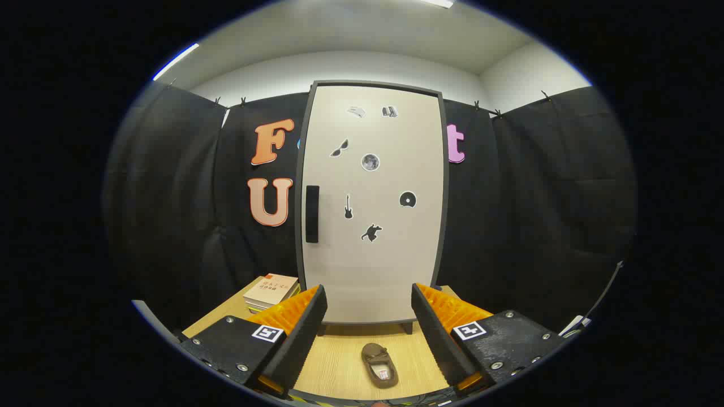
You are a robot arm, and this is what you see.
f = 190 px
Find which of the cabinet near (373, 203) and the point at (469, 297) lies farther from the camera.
the point at (469, 297)
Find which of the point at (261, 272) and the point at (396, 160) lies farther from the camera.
the point at (261, 272)
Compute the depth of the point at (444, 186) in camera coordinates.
439 mm
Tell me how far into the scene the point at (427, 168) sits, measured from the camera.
431 mm
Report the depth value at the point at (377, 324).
472 mm
